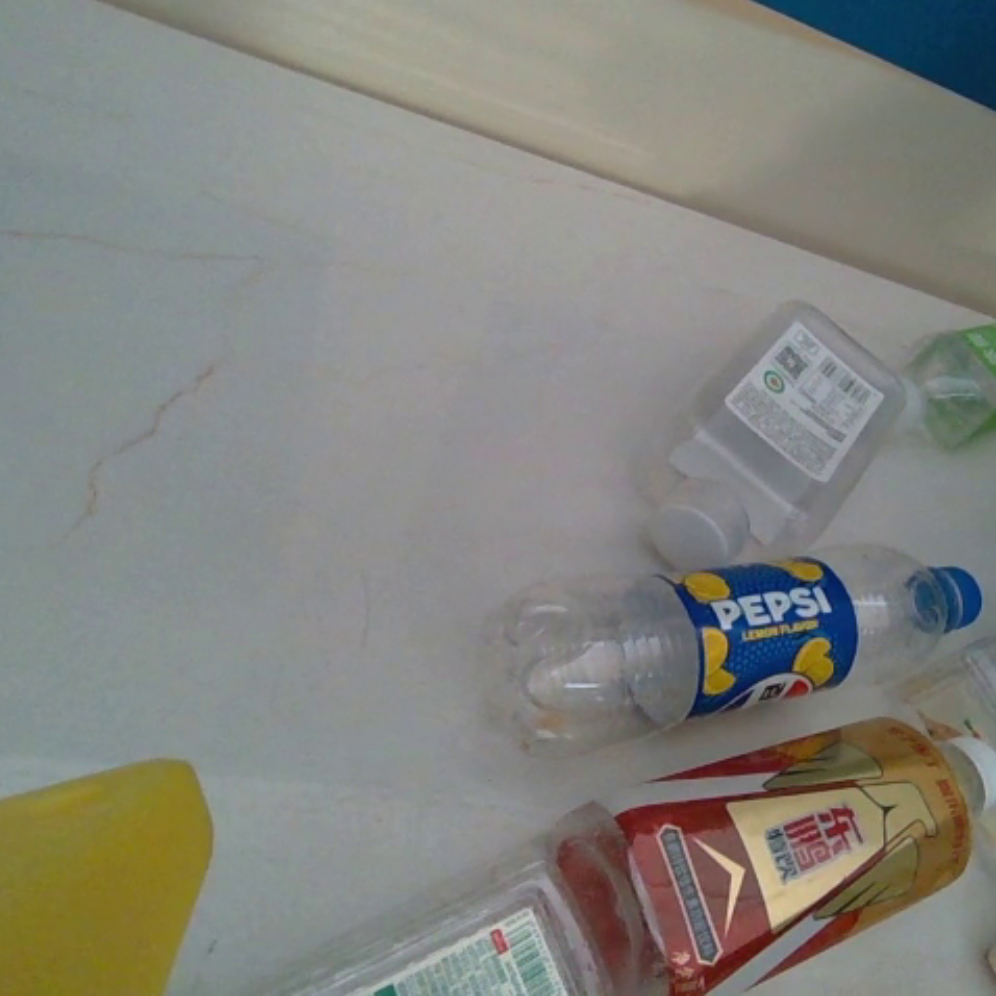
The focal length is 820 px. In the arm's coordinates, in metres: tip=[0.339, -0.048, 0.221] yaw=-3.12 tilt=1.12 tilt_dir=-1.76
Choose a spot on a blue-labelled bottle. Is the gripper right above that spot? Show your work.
Blue-labelled bottle: at (603, 661)
Spot straight below the gripper: (384, 957)
Error right in the picture: about 0.061 m
Error up in the picture: about 0.092 m
Picture right, in the arm's axes = (cos(yaw), sin(yaw)) = (cos(-3.12), sin(-3.12)) = (-1.000, -0.022)
Picture up, in the arm's axes = (-sin(yaw), cos(yaw)) = (0.022, -1.000)
Move = error right * picture right + error up * picture up = 0.061 * (-1.000, -0.022) + 0.092 * (0.022, -1.000) = (-0.059, -0.093) m
Goal = tip + move = (0.339, -0.048) + (-0.059, -0.093) = (0.280, -0.141) m
Distance to move = sqrt((-0.059)^2 + (-0.093)^2) = 0.110 m
Lined up (within 0.02 m)? 0.110 >= 0.02, so no
